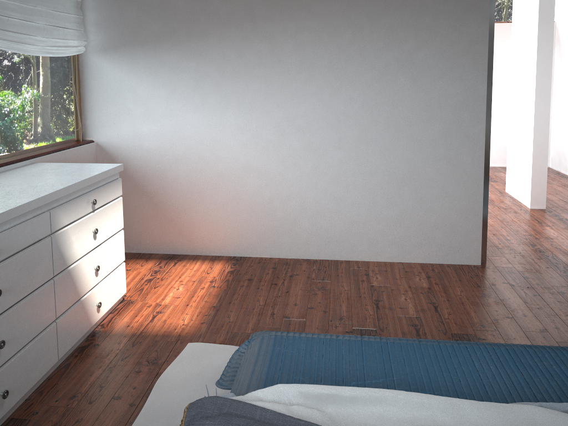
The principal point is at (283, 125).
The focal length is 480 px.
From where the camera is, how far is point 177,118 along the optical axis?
12.4 ft

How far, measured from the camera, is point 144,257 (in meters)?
3.84

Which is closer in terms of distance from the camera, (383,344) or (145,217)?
(383,344)

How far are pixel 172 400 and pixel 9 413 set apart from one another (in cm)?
68

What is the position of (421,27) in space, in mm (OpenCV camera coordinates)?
(991, -706, 3495)

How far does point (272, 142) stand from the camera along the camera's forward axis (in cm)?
371

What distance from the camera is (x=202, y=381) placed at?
2232mm

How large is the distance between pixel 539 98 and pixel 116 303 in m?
4.42

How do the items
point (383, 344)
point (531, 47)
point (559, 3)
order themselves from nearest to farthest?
point (383, 344)
point (531, 47)
point (559, 3)

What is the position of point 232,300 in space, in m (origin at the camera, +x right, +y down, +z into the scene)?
(-0.33, 1.12, 3.08)

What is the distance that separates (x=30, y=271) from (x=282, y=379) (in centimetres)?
119

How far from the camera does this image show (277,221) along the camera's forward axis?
12.4 ft

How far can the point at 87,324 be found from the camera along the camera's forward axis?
261 cm

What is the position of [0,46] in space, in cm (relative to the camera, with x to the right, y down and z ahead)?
(-166, -46, 283)

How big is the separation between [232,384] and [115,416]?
50cm

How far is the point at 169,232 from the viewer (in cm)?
388

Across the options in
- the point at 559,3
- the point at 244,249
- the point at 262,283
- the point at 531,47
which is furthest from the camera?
the point at 559,3

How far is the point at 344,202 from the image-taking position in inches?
145

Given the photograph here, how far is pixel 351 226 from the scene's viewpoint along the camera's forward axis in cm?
370

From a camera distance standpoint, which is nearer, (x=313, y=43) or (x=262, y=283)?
(x=262, y=283)

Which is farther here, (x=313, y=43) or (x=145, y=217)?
(x=145, y=217)

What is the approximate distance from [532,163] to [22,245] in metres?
4.79

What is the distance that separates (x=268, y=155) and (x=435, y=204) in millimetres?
1301
